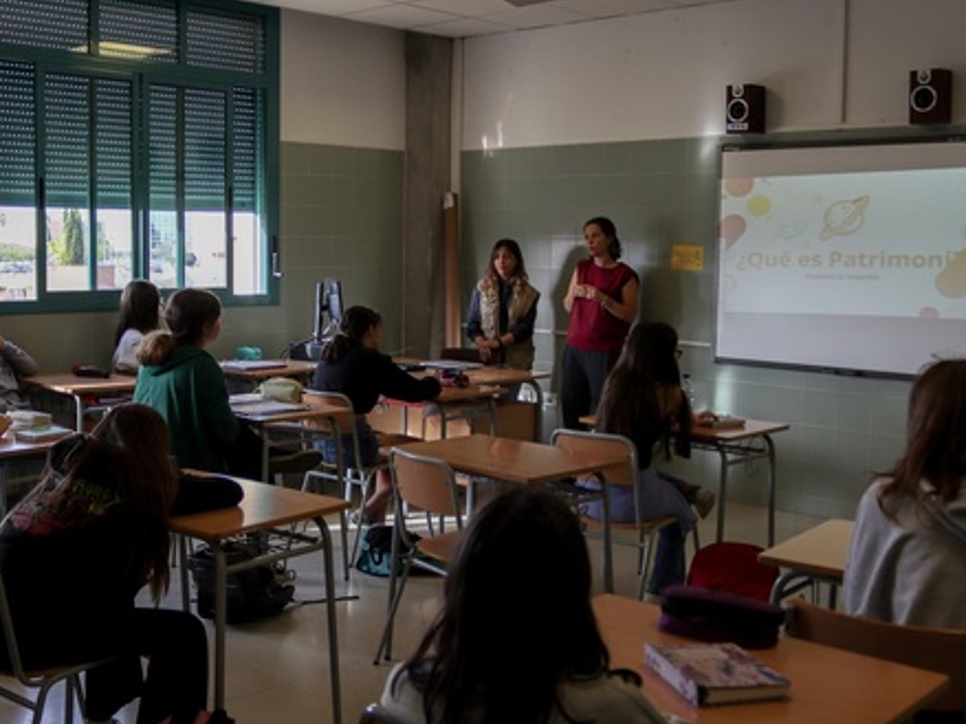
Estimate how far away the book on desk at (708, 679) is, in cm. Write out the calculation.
Edge pixels: (656, 674), (782, 675)
True size ≈ 21.8 cm
Size in pixels = √((782 - 656)² + (675 - 674)²) = 126 px
Focal length ≈ 1250 px
Distance from the camera = focal length · true size / size in pixels = 1250 · 21.8 / 126 = 216.3 cm
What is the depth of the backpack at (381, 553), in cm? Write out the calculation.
Edge pixels: (360, 538), (412, 553)
True size ≈ 24.7 cm
Size in pixels = √((412 - 360)² + (553 - 538)²) = 54 px
Distance from the camera = focal length · true size / size in pixels = 1250 · 24.7 / 54 = 571.8 cm
